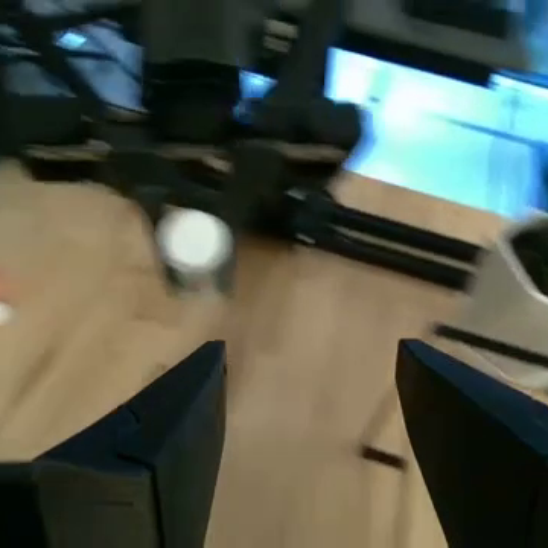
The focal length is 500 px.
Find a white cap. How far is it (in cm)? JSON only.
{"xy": [194, 235], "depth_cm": 19.9}
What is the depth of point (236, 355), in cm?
48.3
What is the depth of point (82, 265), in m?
0.532
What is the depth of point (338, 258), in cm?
59.9
